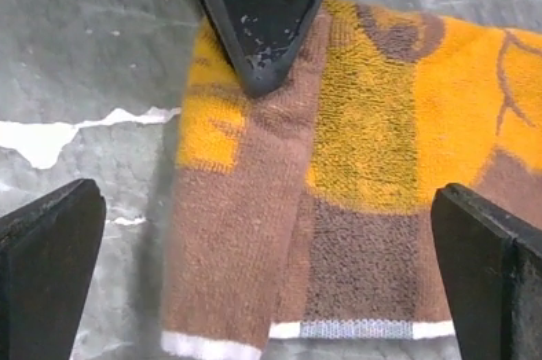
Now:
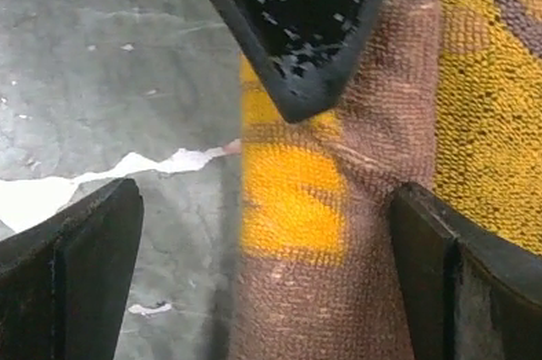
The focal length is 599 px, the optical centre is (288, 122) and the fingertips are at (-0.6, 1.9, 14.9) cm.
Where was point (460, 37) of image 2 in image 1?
[336, 36]
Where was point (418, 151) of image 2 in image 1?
[318, 109]
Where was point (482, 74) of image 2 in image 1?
[350, 60]
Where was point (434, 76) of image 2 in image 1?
[322, 61]
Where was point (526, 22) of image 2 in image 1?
[375, 30]
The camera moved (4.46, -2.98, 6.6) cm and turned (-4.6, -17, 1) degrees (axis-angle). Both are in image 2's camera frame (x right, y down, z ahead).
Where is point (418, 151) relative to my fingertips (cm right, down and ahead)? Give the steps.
Match in image 1: (318, 109)
Lens distortion: small
Without the rotation = (318, 109) rotated by (4.6, 17, -1) degrees = (505, 56)
Shift in y = 56 - 151 = -95 px
Pixels from centre = 56 - 122 = -66 px
Depth = (focal length * move down - pixels from centre * move ahead) / shift = (599 * (-2.98) - (-66) * 6.6) / (-95) = (-1785.02 - (-435.6)) / (-95) = -1349.42 / (-95) = 14.2 cm
Right of the camera = (x - centre x) * depth / focal length = (418 - 288) * 14.2 / 599 = 3.1 cm
Down from the camera = (y - centre y) * depth / focal length = (151 - 122) * 14.2 / 599 = 0.7 cm
Offset = (right, down, depth) - fingertips = (3.1, 0.7, 14.2) - (-0.6, 1.9, 14.9) = (3.7, -1.2, -0.7) cm
Between the fingers? maybe
